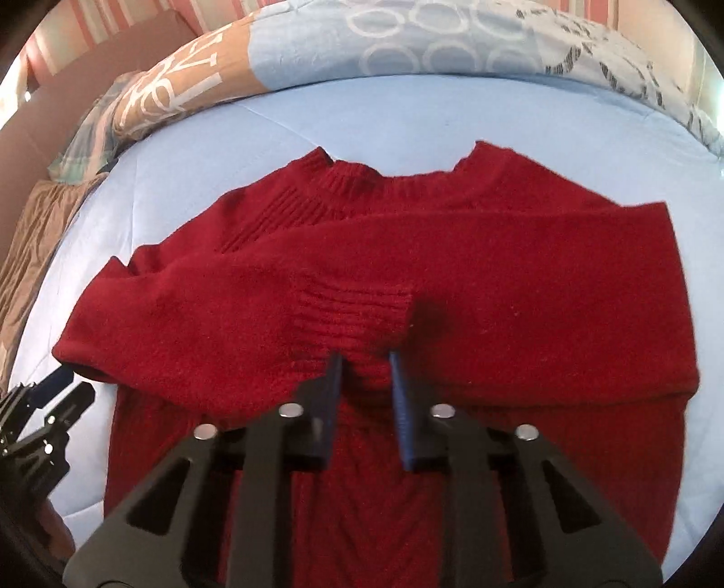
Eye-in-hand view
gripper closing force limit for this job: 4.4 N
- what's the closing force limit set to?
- 4.4 N
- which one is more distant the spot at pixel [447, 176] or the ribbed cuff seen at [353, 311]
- The spot at pixel [447, 176].
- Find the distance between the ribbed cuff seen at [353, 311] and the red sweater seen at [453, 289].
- Approximately 53 millimeters.
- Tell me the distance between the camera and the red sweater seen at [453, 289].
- Approximately 138 millimeters.
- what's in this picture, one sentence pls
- A wrist-camera view of a dark gripper over a red knit sweater lying on a light blue sheet, with its sleeves folded in across the front and patterned bedding behind it.
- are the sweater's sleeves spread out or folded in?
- folded in across the front
